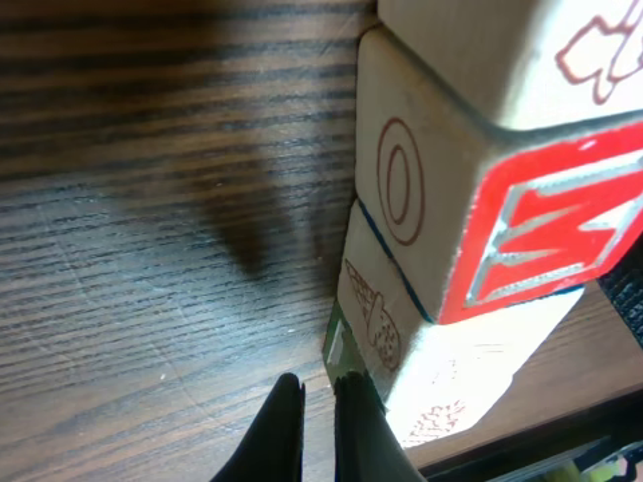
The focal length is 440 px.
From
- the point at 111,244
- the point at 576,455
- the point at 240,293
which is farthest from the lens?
the point at 576,455

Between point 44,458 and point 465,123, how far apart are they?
13.4 centimetres

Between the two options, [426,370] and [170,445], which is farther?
[170,445]

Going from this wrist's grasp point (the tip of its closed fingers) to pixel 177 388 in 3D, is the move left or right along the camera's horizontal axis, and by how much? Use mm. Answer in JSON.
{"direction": "left", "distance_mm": 34}

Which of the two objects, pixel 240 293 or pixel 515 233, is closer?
pixel 515 233

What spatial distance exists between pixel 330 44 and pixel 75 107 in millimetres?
33

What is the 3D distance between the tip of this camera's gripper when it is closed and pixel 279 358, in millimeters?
22

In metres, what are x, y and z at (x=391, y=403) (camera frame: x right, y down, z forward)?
(0.013, 0.030, 0.080)

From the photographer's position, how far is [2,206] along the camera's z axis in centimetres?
5.9

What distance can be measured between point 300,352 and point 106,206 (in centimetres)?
6.9

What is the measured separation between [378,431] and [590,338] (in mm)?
166

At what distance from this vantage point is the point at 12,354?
8.1cm

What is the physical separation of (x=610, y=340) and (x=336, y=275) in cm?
17.7

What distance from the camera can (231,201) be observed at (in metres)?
0.072

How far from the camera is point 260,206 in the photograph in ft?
0.245

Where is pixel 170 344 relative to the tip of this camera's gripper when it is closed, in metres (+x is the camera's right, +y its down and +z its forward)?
(-0.031, -0.011, 0.000)

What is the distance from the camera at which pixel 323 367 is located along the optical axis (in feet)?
0.420

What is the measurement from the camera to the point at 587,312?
166 millimetres

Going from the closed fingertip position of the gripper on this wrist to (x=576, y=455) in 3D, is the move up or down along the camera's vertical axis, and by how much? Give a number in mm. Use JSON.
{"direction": "down", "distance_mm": 128}

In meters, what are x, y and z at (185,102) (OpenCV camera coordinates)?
(-0.018, -0.018, 0.057)

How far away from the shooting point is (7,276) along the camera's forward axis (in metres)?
0.068

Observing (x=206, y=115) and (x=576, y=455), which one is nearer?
(x=206, y=115)

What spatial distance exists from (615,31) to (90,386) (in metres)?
0.110

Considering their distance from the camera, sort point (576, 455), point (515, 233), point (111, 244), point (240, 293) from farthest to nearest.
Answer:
point (576, 455) → point (240, 293) → point (111, 244) → point (515, 233)

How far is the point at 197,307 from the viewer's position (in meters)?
0.089

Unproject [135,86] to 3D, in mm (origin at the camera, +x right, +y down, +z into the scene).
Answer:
(-23, -19, 54)

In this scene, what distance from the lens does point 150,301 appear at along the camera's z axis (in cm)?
8.3
